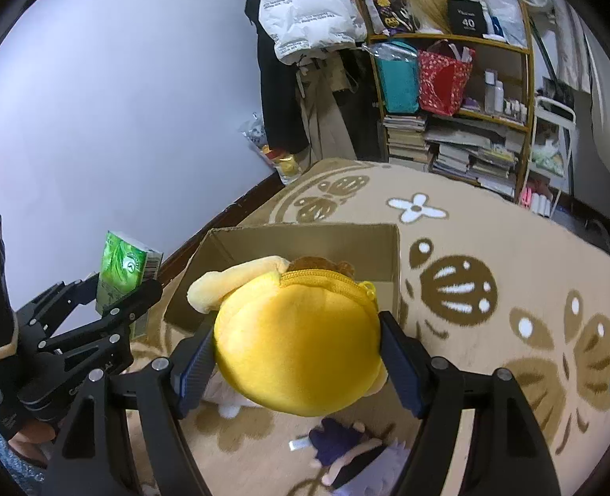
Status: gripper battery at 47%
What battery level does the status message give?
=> 47%
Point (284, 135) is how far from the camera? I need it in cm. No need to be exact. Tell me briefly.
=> Its depth is about 104 cm.
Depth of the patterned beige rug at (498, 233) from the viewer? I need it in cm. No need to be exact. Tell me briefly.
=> Maybe 32 cm.
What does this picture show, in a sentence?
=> Black gripper jaws hold a soft, round yellow item over an open cardboard box on a patterned beige cloth surface.
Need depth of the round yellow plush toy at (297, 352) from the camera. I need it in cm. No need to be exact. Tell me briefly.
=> Estimated at 9 cm.
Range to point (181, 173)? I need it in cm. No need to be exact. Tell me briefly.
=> It's roughly 101 cm from the lens.
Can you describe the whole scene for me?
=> A gripper with black jaws is holding a round yellow plush item above a cardboard box that has other soft things in it, while a second gripper at the left holds a green packet. A doll lies on the beige and brown patterned cloth below. Behind are hanging clothes, a pale wall and a shelf crowded with bags, bottles and stacks of papers.
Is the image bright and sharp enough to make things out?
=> Yes, it's evenly lit and fairly clear, though fine details look a little soft.
